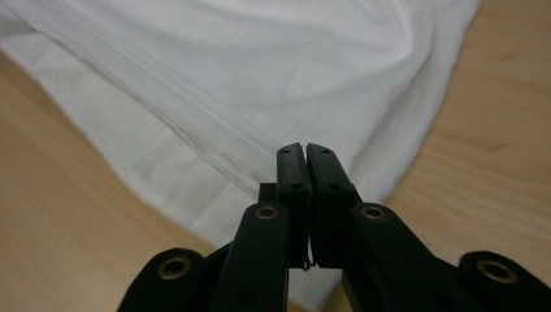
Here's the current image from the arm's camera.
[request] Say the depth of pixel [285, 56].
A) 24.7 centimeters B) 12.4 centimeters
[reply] A)
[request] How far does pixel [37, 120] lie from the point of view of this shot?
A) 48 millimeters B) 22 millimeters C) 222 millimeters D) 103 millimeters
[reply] C)
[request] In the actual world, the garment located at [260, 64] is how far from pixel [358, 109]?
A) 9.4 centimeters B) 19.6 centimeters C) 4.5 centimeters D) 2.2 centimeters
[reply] A)
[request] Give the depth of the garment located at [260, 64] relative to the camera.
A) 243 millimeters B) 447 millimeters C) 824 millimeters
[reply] A)
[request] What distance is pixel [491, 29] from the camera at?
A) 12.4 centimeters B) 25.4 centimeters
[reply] B)
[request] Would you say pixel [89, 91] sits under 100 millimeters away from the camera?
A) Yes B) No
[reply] B)
